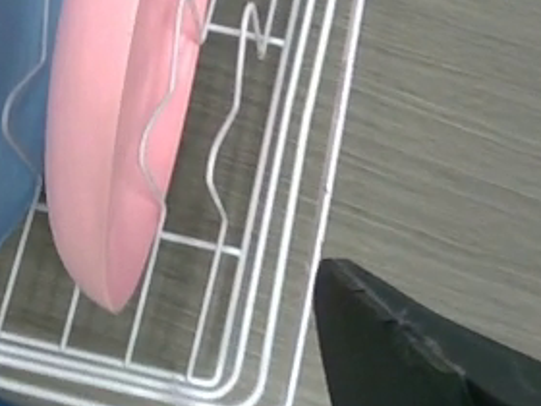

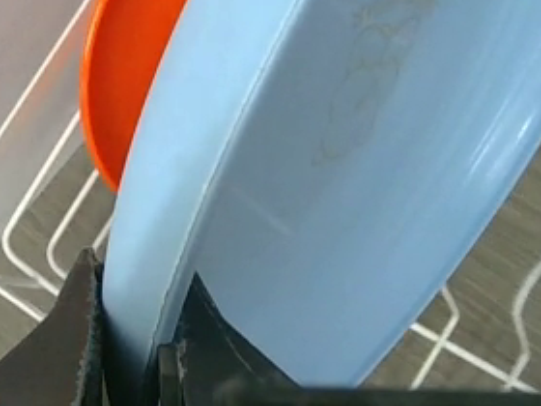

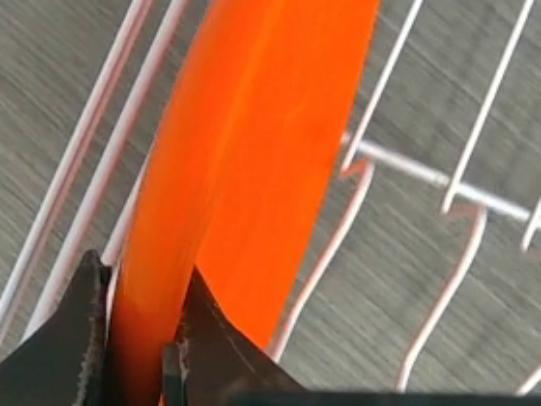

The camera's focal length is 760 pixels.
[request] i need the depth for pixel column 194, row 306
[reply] 112 millimeters
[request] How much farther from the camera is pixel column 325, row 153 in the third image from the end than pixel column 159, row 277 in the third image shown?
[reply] 300 millimeters
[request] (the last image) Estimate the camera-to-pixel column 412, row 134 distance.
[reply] 264 millimeters
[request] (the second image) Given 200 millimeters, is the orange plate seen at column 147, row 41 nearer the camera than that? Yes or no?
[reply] No
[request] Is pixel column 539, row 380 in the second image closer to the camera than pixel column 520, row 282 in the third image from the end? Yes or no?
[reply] Yes
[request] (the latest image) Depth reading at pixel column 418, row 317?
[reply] 264 millimeters
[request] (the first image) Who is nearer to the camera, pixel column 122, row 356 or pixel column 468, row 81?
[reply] Pixel column 122, row 356
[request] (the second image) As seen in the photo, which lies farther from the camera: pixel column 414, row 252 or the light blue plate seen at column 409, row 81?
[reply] Pixel column 414, row 252
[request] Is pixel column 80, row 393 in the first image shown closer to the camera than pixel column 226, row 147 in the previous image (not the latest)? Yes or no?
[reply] No
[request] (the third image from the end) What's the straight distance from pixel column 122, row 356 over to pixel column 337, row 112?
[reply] 160 millimeters
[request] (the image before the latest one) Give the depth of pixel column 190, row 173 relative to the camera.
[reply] 94 millimeters
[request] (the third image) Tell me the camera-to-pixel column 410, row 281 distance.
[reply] 264 millimeters
